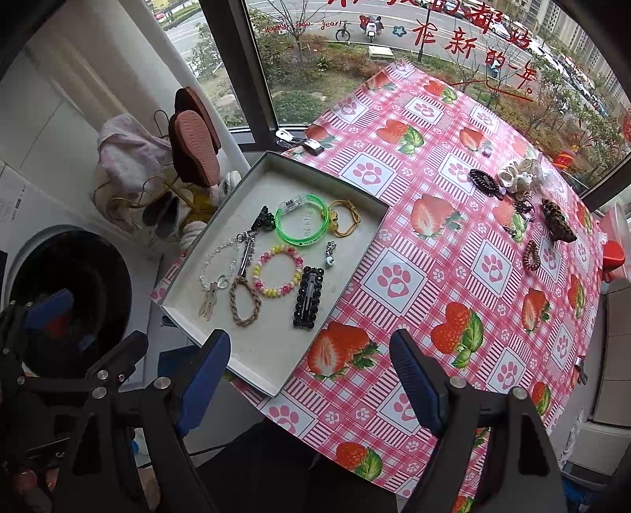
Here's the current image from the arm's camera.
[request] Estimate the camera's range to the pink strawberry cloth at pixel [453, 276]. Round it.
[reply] The pink strawberry cloth at pixel [453, 276] is at a depth of 31 centimetres.
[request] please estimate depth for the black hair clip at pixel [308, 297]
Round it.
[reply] The black hair clip at pixel [308, 297] lies at roughly 31 centimetres from the camera.
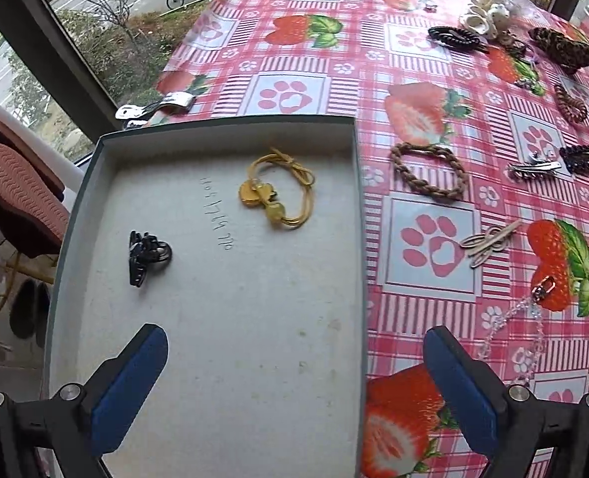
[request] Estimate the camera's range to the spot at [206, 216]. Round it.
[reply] The spot at [206, 216] is at a depth of 21 centimetres.
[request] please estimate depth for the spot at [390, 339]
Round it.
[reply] The spot at [390, 339] lies at roughly 18 centimetres from the camera.
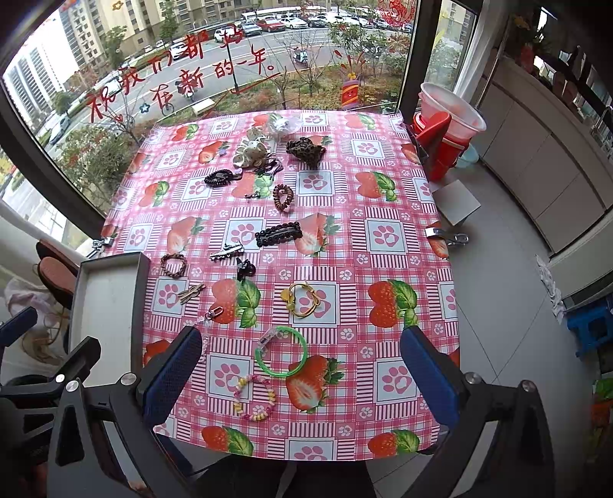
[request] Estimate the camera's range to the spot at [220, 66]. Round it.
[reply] The spot at [220, 66] is at a depth of 56 centimetres.
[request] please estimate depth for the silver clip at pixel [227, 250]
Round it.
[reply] The silver clip at pixel [227, 250] lies at roughly 40 centimetres from the camera.
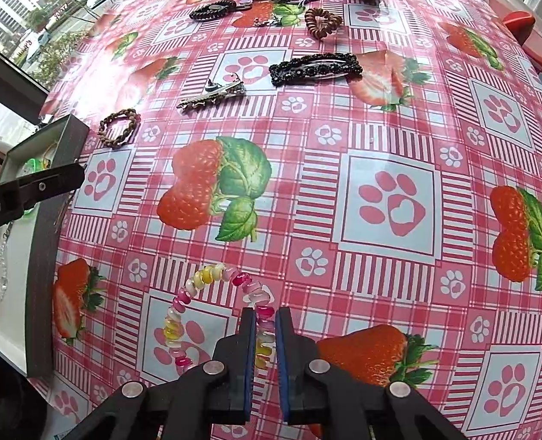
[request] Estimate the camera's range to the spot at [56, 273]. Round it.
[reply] The spot at [56, 273] is at a depth of 20 centimetres.
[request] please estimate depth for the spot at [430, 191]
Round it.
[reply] The spot at [430, 191] lies at roughly 16 centimetres from the camera.
